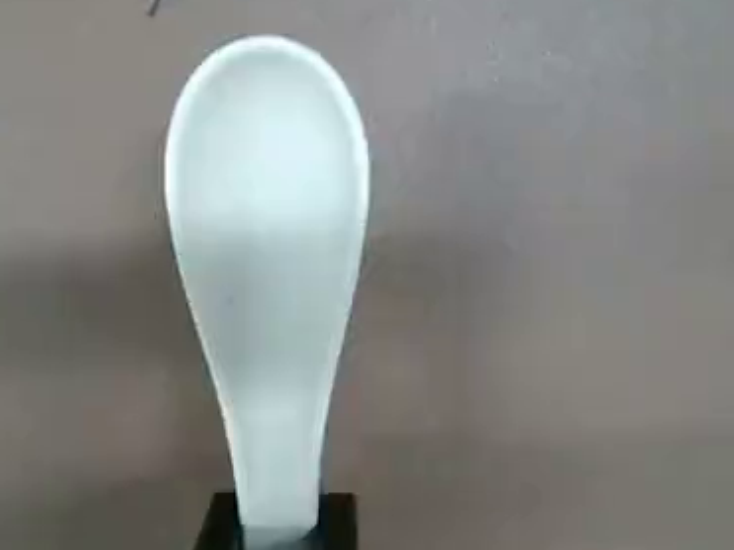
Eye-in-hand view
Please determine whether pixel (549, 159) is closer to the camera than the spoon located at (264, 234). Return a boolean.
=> false
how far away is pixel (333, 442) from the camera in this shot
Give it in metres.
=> 0.198 metres
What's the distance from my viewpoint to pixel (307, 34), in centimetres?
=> 18.5 centimetres
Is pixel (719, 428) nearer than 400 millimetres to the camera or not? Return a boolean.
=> true
